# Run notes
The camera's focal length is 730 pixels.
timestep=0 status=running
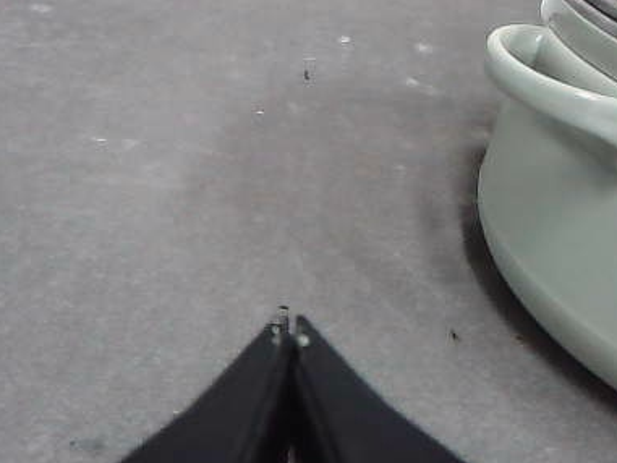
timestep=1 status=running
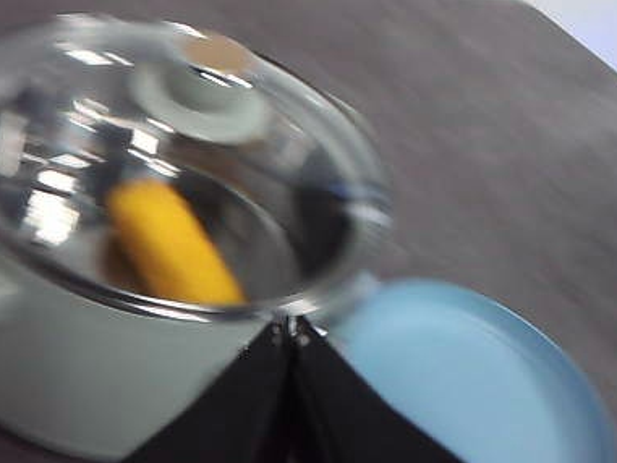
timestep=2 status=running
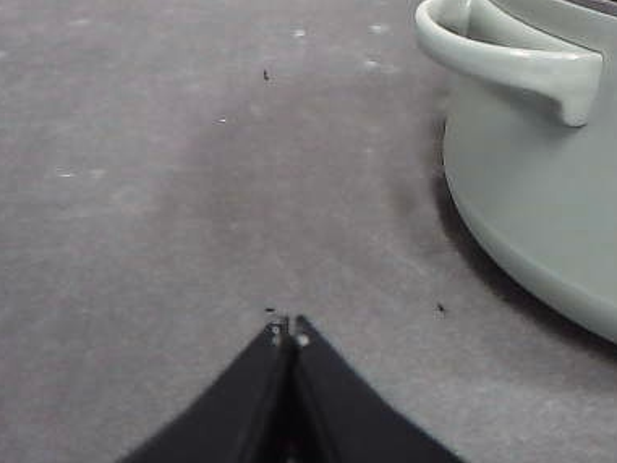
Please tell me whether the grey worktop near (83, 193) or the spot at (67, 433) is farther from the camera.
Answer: the grey worktop near (83, 193)
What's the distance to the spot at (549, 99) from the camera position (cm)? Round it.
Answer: roughly 24 cm
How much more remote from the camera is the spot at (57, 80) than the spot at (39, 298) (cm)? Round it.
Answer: roughly 20 cm
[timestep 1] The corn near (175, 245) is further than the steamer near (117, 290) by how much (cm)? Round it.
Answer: roughly 11 cm
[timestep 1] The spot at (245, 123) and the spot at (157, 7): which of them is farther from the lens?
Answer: the spot at (157, 7)
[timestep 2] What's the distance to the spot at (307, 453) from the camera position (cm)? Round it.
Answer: roughly 10 cm
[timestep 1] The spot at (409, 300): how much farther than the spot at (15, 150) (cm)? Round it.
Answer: roughly 17 cm
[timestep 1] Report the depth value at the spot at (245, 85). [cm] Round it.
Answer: roughly 35 cm
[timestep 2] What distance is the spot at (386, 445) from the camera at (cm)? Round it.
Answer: roughly 9 cm
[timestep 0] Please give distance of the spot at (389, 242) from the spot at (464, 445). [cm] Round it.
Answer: roughly 12 cm
